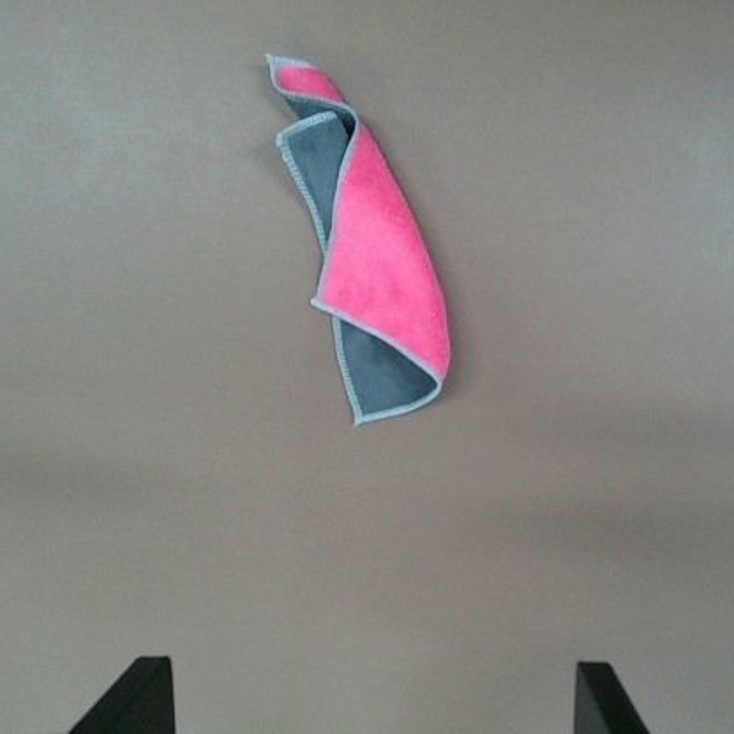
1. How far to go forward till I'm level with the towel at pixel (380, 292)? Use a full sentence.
The along-axis distance from the fingertips to the towel at pixel (380, 292) works out to 38.5 cm.
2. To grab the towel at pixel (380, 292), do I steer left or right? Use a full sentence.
Relative to my fingers, the towel at pixel (380, 292) is on my left.
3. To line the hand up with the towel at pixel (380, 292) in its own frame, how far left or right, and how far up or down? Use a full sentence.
Aligning the claw with the towel at pixel (380, 292) in the gripper's frame takes 2.1 cm to the left and 12.0 cm up.
